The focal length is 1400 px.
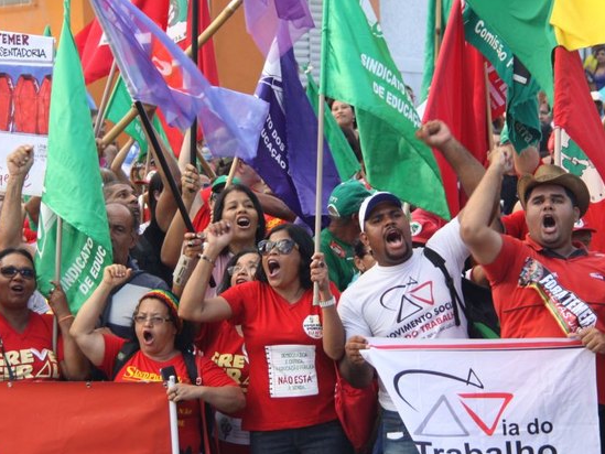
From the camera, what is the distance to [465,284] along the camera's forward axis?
6.63m

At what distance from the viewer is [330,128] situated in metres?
9.02

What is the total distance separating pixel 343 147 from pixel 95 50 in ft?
5.92

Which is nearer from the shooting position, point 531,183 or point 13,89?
point 531,183

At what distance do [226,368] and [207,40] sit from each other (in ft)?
9.00

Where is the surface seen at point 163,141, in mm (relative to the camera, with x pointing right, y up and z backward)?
(-946, 582, -9584)

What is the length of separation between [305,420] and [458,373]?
2.61 feet

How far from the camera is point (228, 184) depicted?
746cm

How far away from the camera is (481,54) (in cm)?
791

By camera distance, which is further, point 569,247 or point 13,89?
point 13,89

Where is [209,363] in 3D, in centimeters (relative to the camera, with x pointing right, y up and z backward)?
(-44, -65, -670)

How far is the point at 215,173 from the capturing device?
10343 millimetres

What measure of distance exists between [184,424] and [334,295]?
37.1 inches

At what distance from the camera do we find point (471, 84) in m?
7.85

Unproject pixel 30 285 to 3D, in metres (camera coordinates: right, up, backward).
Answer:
(-1.33, -0.29, -6.86)

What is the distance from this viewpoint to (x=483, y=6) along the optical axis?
22.4 feet

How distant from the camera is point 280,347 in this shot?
260 inches

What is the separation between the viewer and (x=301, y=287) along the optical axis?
6781 millimetres

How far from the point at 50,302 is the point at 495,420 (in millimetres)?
2266

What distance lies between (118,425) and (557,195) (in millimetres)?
2325
